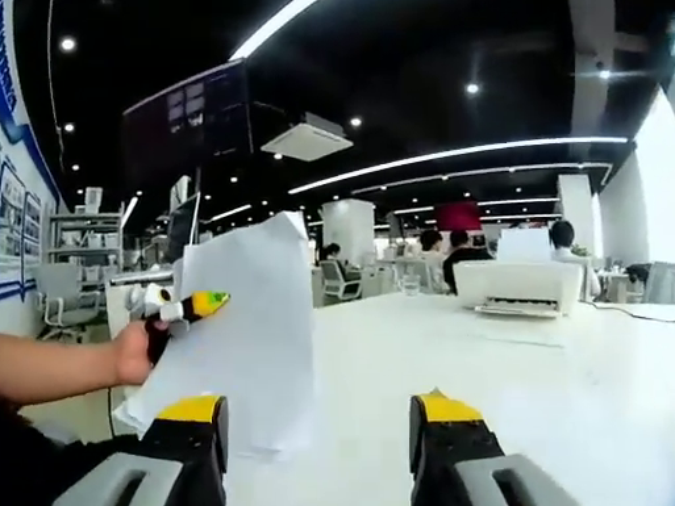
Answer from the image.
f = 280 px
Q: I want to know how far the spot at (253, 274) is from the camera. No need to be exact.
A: 34 centimeters
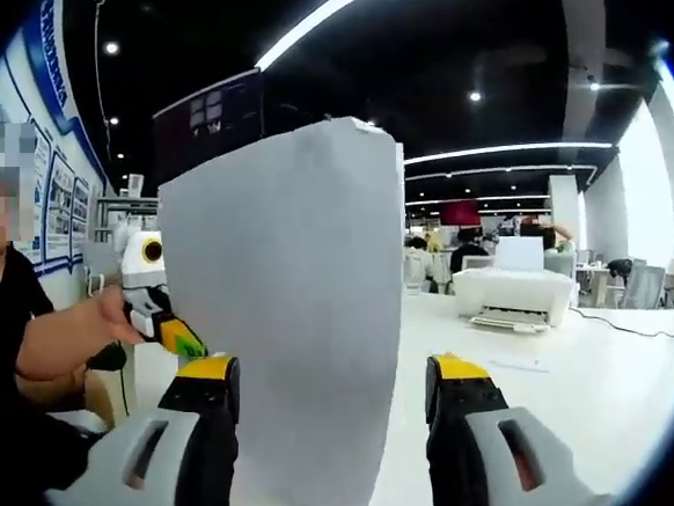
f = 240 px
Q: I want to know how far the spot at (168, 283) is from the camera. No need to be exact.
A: 19 centimeters
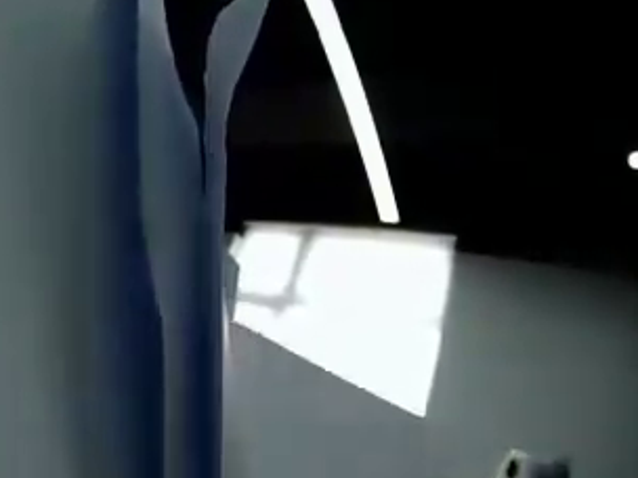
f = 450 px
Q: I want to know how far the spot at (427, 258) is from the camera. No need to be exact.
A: 295 centimeters
